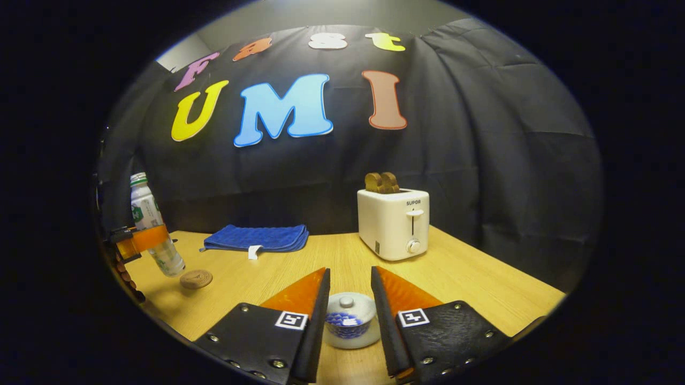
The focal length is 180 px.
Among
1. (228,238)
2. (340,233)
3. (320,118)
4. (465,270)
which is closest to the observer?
(465,270)

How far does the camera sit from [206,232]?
53.3 cm

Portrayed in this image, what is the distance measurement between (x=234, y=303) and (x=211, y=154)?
1.899ft

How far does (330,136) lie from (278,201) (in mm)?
304

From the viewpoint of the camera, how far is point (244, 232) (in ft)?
1.658

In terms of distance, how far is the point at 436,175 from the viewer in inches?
21.88

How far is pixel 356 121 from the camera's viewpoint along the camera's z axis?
538 mm

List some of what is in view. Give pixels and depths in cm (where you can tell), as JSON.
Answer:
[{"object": "round coaster", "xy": [196, 278]}, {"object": "teapot", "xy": [350, 320]}, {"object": "table", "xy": [471, 289], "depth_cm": 18.2}]

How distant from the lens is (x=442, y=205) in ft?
1.788

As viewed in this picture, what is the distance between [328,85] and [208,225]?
0.791 metres

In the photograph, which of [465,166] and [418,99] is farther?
[418,99]

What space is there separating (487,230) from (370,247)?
396mm

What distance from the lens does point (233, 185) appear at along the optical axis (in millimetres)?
514

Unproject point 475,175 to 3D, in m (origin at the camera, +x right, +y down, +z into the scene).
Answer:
(0.443, -0.082, 0.446)

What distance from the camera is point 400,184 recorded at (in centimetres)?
58.2

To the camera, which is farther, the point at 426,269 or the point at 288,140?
the point at 288,140

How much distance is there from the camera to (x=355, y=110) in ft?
1.746

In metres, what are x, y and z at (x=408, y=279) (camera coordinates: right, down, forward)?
(0.118, 0.171, 0.261)
